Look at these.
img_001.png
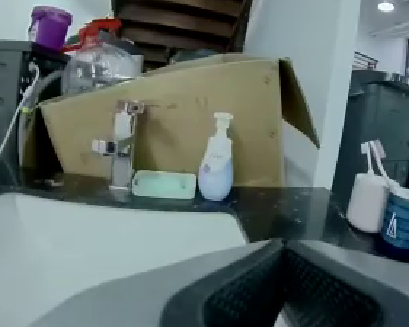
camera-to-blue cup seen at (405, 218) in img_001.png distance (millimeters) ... 221
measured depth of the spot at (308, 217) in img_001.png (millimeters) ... 379
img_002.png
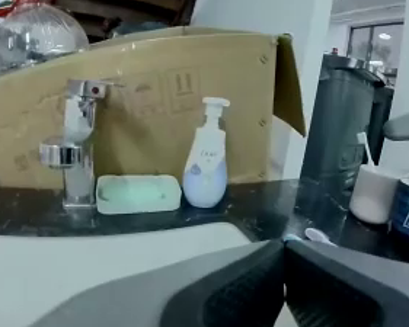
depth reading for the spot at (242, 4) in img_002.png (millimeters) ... 1103
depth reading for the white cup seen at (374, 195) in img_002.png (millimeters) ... 292
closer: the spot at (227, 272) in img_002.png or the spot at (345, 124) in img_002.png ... spot at (227, 272) in img_002.png
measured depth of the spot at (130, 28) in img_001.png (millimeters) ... 2035
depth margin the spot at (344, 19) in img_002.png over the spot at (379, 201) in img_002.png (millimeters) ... 2579
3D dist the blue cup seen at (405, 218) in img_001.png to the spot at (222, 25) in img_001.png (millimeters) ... 2233
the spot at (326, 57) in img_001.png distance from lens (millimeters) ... 707
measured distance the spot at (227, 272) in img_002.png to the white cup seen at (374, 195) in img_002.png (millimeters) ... 342
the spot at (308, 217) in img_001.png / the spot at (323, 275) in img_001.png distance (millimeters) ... 344
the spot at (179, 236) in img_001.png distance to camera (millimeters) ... 332
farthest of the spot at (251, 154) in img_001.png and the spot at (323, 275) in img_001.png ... spot at (251, 154) in img_001.png
